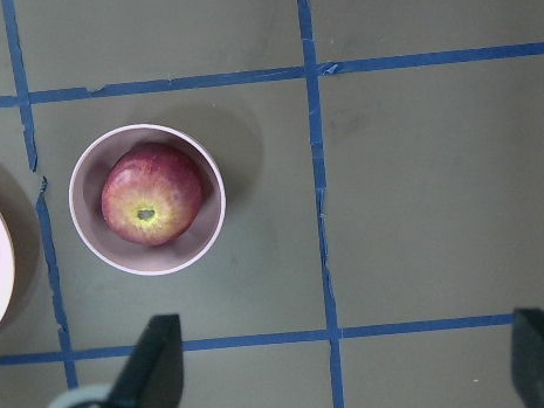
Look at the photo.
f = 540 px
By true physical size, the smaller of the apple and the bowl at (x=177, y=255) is the apple.
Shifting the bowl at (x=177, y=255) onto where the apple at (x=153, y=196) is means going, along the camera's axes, 0.3 in to the left, 2.1 in up and 1.6 in back.
